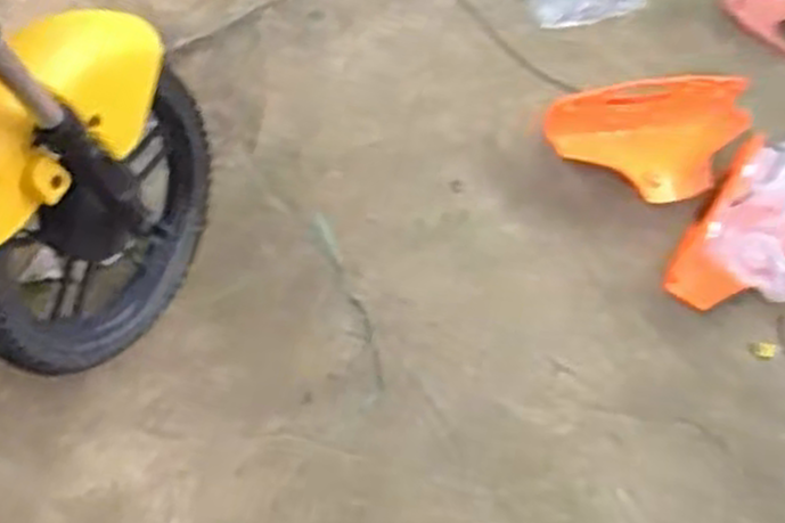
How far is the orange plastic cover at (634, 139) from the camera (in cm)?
133.7
